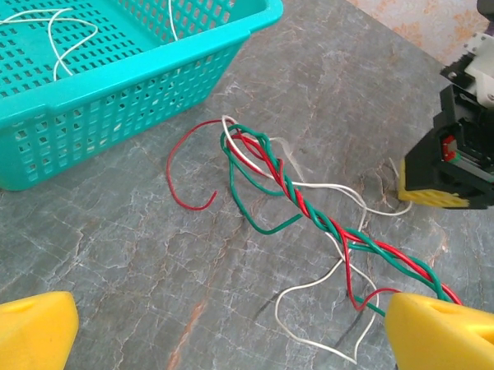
From the hand camera's perspective, the teal basket at (34,126) is offset from the gripper centerline by 2.9 centimetres up.
To be in line with the teal basket at (34,126), the fingertips should slide 10.1 centimetres left.
